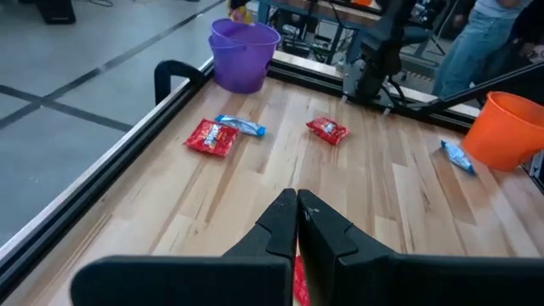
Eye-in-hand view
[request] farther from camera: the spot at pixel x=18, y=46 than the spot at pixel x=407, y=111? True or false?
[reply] true
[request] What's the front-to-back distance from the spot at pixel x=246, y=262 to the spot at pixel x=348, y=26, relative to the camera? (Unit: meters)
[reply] 1.498m
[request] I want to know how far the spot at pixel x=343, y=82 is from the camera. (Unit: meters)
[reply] 0.693m
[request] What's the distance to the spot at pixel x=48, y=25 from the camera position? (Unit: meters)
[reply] 2.527m
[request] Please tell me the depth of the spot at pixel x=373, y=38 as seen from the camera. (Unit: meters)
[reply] 0.591m
